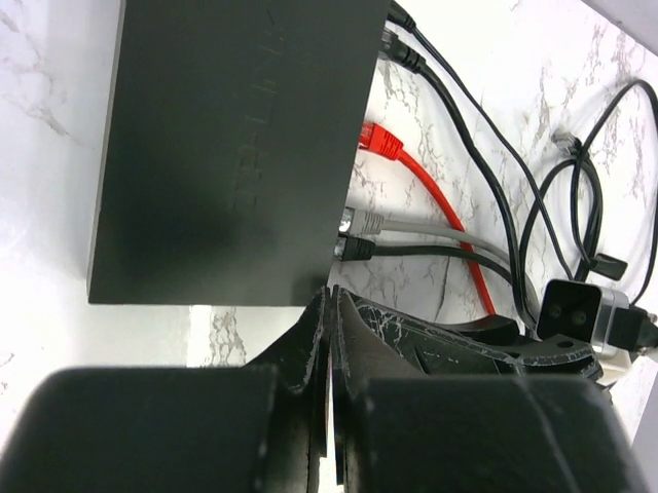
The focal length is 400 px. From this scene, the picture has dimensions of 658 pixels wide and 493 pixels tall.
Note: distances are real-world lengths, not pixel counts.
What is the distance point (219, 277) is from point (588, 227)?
0.347 meters

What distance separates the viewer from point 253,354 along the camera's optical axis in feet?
0.699

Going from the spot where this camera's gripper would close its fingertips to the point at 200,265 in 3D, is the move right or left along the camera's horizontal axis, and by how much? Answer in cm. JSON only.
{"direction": "left", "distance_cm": 5.1}

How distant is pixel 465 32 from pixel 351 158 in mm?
121

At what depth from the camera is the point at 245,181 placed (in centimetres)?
16.0

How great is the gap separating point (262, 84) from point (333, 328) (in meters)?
0.101

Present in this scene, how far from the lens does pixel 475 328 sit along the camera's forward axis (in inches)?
9.30

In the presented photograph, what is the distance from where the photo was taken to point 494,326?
0.240 metres

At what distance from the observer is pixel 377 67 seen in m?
0.209

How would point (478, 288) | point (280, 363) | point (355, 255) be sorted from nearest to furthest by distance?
point (280, 363)
point (355, 255)
point (478, 288)

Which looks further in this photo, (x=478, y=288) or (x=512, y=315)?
(x=512, y=315)

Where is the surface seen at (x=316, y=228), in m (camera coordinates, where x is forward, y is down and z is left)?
(0.184, -0.009, 0.009)

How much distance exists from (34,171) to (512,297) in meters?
0.323

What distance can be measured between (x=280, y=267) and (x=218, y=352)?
61 millimetres

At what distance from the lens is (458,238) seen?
26.1cm

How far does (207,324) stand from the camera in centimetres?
19.5

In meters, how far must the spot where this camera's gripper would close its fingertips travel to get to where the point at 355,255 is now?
0.067

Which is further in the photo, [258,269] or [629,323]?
[629,323]

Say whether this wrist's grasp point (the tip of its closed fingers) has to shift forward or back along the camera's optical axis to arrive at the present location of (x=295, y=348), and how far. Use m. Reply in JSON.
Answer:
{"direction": "back", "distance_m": 0.058}

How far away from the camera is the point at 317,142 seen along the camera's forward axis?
6.83 inches

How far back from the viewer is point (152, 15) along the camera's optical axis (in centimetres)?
13.0

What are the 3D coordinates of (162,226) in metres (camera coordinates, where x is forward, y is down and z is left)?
(0.148, -0.008, 0.063)

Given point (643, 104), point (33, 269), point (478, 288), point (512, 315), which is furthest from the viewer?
point (643, 104)

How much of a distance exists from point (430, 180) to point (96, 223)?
171mm

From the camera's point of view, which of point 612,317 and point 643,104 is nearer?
point 612,317

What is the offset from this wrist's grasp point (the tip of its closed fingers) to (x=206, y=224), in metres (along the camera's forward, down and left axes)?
(0.007, -0.028, 0.048)

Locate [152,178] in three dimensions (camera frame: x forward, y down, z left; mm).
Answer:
(142, -25, 64)
